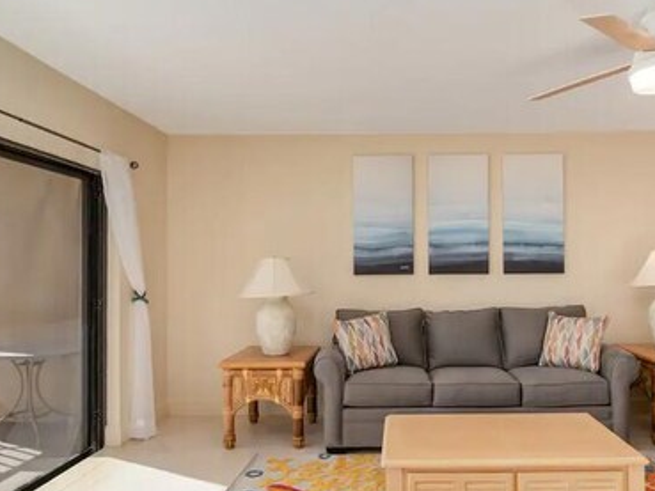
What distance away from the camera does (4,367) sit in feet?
10.4

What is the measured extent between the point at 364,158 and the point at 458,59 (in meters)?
1.72

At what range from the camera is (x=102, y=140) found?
12.9ft

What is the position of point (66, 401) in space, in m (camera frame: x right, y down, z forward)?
(-1.63, 1.00, 3.72)

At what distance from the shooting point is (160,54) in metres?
3.10

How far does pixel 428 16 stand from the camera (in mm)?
2489

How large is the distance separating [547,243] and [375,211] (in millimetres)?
1456

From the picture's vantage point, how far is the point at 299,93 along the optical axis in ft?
12.0

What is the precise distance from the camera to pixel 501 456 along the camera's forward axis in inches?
86.8

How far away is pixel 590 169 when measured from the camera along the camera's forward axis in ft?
14.2

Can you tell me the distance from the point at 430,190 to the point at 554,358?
1.68 meters

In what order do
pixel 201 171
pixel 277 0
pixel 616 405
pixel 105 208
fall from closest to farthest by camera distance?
1. pixel 277 0
2. pixel 616 405
3. pixel 105 208
4. pixel 201 171

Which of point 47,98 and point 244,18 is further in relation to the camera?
point 47,98

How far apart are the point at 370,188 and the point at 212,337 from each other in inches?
71.7

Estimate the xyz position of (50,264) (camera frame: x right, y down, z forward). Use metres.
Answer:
(-1.64, 0.13, 3.59)

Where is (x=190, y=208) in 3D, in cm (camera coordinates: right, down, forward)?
(-111, -30, 483)

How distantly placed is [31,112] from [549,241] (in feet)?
12.0

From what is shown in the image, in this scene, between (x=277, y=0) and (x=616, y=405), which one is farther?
(x=616, y=405)

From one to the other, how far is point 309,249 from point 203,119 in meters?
1.29

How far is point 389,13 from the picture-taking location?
8.12 feet

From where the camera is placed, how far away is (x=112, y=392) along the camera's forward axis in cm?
401

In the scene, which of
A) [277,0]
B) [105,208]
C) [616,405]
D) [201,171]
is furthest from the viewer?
[201,171]
